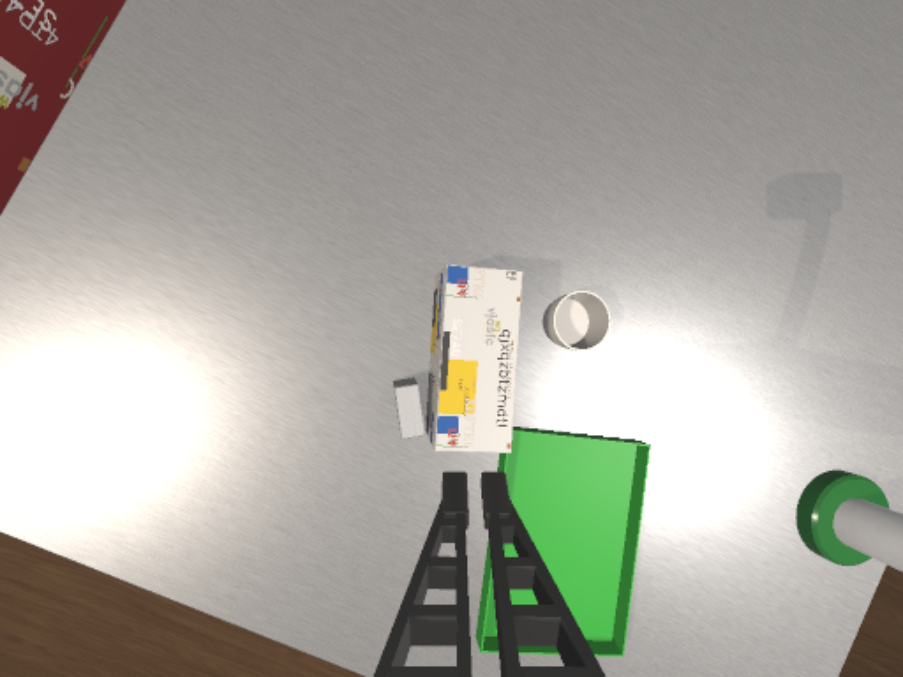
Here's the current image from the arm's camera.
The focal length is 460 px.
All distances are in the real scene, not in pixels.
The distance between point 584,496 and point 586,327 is 0.157m.
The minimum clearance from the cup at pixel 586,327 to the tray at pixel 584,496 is 0.075m.
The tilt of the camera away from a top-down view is 8 degrees.
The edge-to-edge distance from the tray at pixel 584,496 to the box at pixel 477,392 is 0.013m.
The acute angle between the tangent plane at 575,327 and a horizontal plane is 1 degree.
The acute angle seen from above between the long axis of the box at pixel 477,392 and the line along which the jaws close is 87 degrees.
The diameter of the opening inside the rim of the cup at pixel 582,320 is 0.048m.
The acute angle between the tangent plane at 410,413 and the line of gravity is 90 degrees.
